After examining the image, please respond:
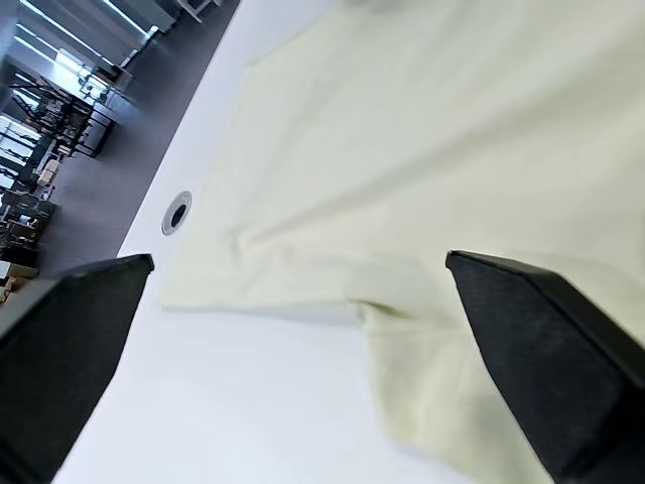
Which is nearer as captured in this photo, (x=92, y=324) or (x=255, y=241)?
(x=92, y=324)

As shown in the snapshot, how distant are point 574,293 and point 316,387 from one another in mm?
146

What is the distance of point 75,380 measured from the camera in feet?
0.218

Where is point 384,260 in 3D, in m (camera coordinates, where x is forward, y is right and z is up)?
(0.187, 0.038, -0.002)

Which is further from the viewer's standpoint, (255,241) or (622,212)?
(255,241)

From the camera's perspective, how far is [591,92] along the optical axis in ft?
0.501

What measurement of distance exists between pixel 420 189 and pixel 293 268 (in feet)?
0.349

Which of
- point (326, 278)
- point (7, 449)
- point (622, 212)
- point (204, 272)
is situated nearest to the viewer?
point (7, 449)

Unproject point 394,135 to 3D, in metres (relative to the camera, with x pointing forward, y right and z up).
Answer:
(0.221, 0.052, 0.088)

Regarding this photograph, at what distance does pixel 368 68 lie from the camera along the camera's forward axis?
274mm

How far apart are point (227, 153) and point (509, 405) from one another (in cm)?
40.8

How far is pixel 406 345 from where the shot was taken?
0.507 feet

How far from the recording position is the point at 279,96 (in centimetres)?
36.2

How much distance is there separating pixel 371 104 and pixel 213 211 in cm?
21.5

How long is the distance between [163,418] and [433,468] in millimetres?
233

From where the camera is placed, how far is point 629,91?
14.2cm

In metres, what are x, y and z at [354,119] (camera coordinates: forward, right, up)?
(0.259, 0.026, 0.117)

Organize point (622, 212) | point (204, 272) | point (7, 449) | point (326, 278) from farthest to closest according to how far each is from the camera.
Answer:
point (204, 272) → point (326, 278) → point (622, 212) → point (7, 449)

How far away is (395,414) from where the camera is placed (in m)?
0.145

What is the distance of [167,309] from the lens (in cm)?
34.1

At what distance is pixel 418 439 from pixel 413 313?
0.057 metres

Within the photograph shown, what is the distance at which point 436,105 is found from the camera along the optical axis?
0.208 m

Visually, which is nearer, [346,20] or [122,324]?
[122,324]
